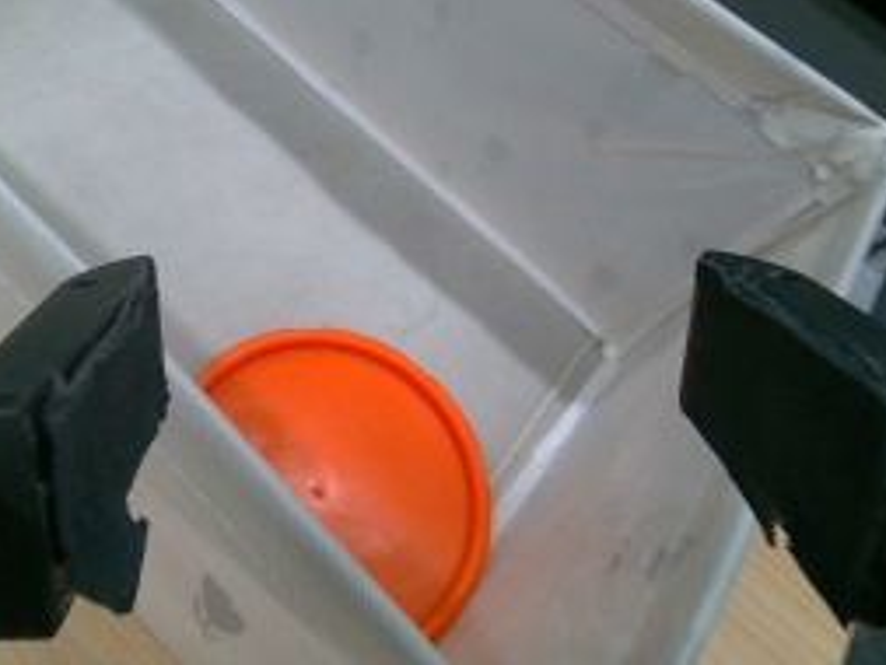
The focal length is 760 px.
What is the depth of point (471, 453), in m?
0.323
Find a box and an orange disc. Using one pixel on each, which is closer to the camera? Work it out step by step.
Box: pixel (152, 110), depth ~ 43.2 cm
Orange disc: pixel (369, 463), depth ~ 31.7 cm
Depths: 31.7 < 43.2
Closer: orange disc
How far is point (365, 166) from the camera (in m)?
0.454
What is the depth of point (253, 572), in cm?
16.4
